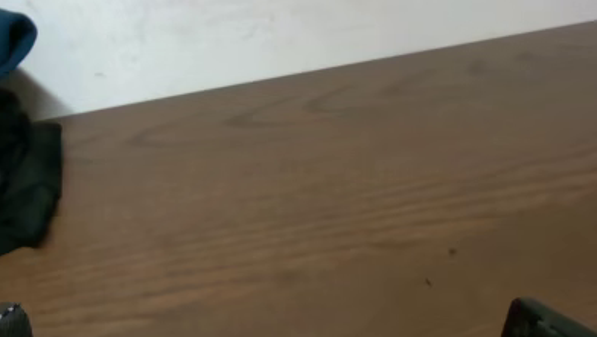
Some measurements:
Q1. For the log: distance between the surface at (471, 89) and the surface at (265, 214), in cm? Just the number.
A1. 33.9

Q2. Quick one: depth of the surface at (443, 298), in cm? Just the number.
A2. 33.4

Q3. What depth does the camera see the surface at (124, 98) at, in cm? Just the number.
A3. 58.9

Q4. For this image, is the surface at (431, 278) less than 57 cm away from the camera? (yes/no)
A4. Yes

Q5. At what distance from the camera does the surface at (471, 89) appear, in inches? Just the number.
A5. 24.1

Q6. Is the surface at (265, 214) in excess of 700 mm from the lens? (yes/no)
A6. No

